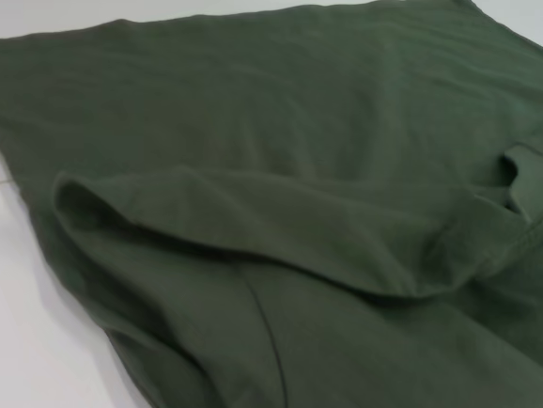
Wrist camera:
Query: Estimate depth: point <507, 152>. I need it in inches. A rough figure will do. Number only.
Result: 16
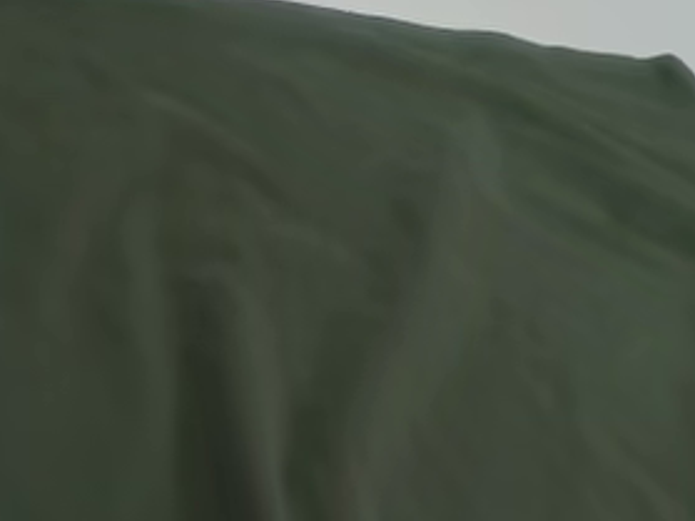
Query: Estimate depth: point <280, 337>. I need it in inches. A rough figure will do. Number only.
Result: 16
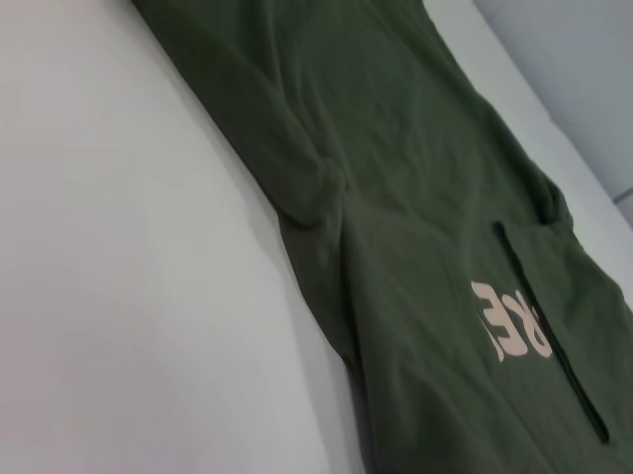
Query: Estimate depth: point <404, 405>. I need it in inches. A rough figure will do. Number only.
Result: 10
